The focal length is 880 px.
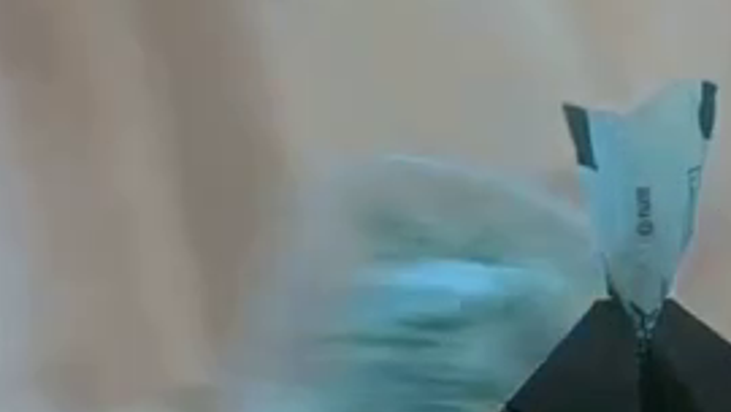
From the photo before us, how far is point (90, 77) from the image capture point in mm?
292

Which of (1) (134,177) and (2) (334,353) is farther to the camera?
(1) (134,177)

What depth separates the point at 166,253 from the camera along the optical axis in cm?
27.8

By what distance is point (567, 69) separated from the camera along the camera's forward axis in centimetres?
25.5

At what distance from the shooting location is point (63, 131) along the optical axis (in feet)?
0.96

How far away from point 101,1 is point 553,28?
0.14m

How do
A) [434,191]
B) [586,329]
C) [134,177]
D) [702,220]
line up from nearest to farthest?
1. [586,329]
2. [702,220]
3. [434,191]
4. [134,177]

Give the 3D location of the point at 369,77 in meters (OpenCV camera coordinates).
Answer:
(0.002, -0.039, 0.270)

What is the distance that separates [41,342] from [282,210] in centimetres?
8.0

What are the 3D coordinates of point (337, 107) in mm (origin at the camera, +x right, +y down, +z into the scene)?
(-7, -30, 271)

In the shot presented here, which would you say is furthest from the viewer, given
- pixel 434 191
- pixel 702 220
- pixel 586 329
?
pixel 434 191

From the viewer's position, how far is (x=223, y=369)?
26.9 cm

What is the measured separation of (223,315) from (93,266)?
0.140 feet

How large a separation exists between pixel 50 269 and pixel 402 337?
10.8 centimetres

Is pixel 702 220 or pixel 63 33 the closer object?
pixel 702 220

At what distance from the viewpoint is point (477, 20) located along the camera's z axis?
26.4 centimetres

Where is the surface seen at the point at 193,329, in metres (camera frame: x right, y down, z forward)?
(-0.048, 0.036, 0.273)

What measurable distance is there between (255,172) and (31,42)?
85 millimetres

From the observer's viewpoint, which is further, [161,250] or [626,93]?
[161,250]

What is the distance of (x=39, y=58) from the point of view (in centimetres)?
29.7

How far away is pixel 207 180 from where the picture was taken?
27.8 cm

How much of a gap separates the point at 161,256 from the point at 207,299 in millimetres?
19

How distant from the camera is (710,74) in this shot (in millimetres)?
244
